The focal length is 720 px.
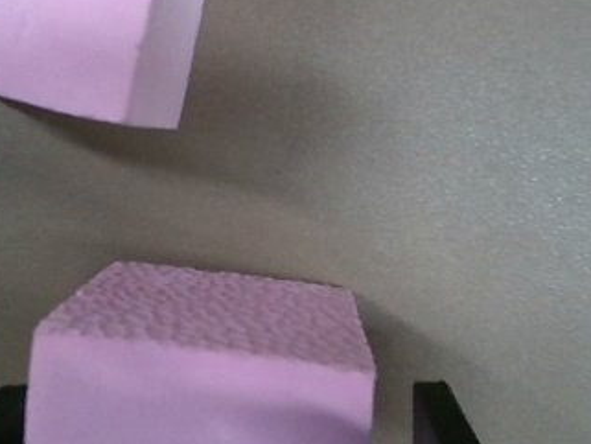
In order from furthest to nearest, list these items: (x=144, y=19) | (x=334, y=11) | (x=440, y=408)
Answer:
(x=334, y=11) → (x=440, y=408) → (x=144, y=19)

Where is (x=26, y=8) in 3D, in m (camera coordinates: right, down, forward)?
(-0.046, -0.036, 0.117)

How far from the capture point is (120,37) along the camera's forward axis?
117 mm

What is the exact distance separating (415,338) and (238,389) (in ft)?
0.232

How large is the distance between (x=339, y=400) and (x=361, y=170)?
0.227 ft

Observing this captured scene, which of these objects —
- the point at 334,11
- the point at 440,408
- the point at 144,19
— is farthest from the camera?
the point at 334,11

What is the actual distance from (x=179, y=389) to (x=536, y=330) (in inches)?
3.90

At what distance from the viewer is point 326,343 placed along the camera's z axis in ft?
0.451

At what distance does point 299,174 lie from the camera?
0.587 ft

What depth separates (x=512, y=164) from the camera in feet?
0.587

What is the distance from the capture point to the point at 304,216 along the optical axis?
0.591 feet

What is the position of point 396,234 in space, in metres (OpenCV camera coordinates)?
(0.025, 0.003, 0.181)

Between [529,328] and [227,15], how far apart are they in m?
0.109

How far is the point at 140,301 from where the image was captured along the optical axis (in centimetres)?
15.0

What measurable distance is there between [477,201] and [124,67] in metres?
0.099

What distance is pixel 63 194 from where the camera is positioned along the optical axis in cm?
17.9

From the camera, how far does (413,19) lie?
0.175 m

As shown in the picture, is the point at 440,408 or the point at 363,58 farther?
the point at 363,58

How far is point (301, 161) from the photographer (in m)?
0.179

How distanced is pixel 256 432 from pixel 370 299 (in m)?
0.064

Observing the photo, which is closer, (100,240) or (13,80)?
(13,80)

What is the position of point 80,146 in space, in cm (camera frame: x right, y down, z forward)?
(-5.5, -1.9, 17.8)

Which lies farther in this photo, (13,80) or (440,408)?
(440,408)
